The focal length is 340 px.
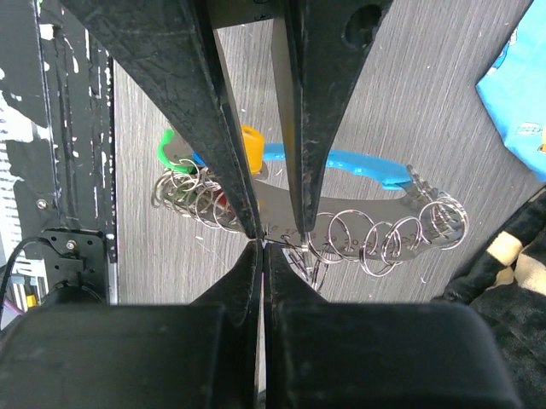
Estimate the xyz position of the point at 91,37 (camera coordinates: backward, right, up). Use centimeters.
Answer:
(-30.6, -16.3, 15.7)

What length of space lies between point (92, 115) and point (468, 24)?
0.378 meters

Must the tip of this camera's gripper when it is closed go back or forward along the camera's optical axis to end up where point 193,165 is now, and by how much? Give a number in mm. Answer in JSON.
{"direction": "forward", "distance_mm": 26}

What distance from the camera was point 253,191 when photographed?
0.363 feet

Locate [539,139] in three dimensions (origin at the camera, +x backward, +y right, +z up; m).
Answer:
(-0.340, 0.278, 0.071)

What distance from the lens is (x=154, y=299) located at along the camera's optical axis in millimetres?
439

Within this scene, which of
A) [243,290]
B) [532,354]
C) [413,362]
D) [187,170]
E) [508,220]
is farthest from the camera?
[508,220]

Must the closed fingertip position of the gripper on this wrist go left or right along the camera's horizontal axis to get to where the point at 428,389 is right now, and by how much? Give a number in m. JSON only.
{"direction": "right", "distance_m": 0.016}

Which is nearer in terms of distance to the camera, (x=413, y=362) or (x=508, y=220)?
(x=413, y=362)

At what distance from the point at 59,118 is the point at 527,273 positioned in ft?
1.725

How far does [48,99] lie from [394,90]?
0.345 meters

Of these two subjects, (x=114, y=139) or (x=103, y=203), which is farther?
(x=103, y=203)

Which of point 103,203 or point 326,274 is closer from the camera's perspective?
point 103,203

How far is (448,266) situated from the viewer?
43.7 centimetres

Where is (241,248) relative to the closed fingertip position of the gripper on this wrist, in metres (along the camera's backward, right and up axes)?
(-0.262, -0.030, -0.031)

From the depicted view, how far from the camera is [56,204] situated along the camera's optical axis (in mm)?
372

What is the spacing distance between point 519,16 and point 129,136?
1.307 ft

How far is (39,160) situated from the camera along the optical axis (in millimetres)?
350

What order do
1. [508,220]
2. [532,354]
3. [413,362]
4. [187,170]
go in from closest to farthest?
[413,362], [187,170], [532,354], [508,220]

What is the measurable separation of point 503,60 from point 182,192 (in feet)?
1.093

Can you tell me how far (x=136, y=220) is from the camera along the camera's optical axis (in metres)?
0.388

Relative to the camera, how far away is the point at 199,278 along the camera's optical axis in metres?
0.427

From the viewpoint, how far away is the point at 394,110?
0.348 m

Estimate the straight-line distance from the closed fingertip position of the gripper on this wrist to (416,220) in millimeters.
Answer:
75

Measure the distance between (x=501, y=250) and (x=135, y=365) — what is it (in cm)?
47.8

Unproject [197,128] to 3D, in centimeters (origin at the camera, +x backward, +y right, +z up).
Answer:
(-8.3, -1.8, 2.0)

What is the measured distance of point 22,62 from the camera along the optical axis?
31.0 cm
